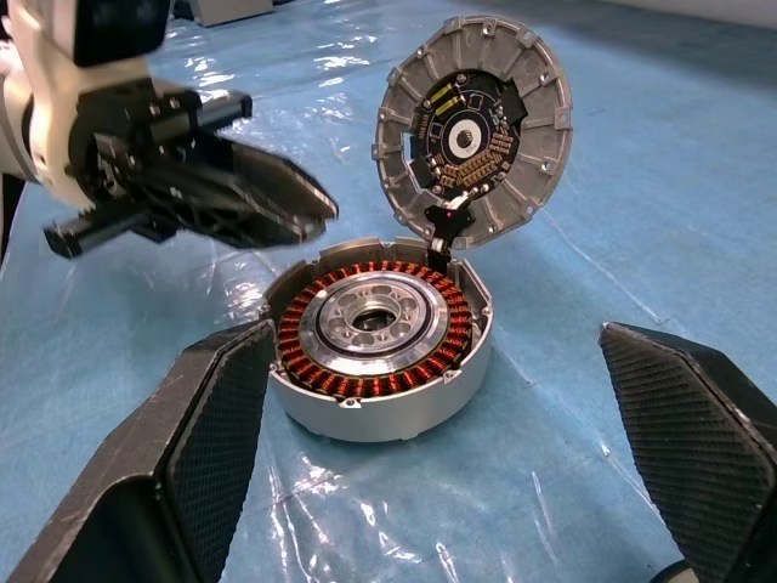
The width of the shiny silver hub @ x=376, y=322 is 58 millimeters.
The distance between the lens and the hinged lid is 198 millimeters.
